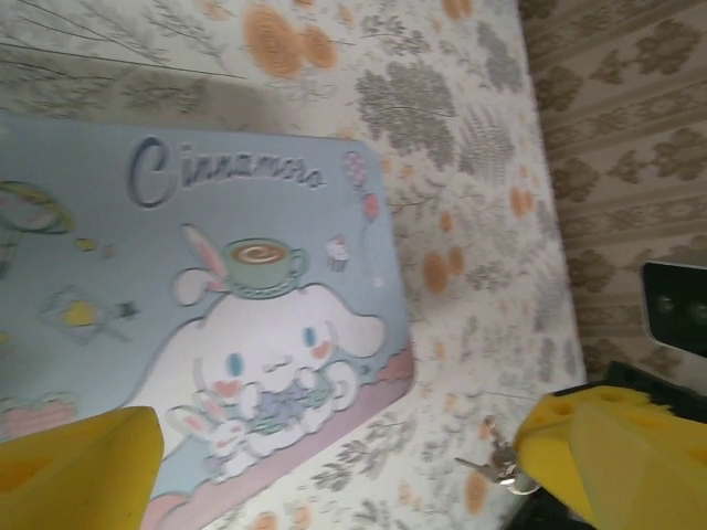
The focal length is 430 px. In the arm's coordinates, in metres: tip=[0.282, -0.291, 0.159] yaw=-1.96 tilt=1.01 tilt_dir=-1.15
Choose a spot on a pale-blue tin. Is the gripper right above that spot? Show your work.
Pale-blue tin: pixel (221, 277)
Going straight down, the gripper lands at: (208, 403)
Offset right in the picture ≈ 0.000 m
Offset up in the picture ≈ 0.041 m
Picture right, in the arm's axes = (cos(yaw), sin(yaw)) = (cos(-1.96), sin(-1.96)) = (-0.379, -0.925)
Picture up, in the arm's axes = (-sin(yaw), cos(yaw)) = (0.925, -0.379)
Move = offset right × picture right + offset up × picture up = 0.000 × (-0.379, -0.925) + 0.041 × (0.925, -0.379) = (0.038, -0.016) m
Goal = tip + move = (0.282, -0.291) + (0.038, -0.016) = (0.320, -0.307) m
Distance to move = √(0.038² + (-0.016)²) = 0.041 m
Lined up (within 0.02 m)? 0.041 ≥ 0.02, so no
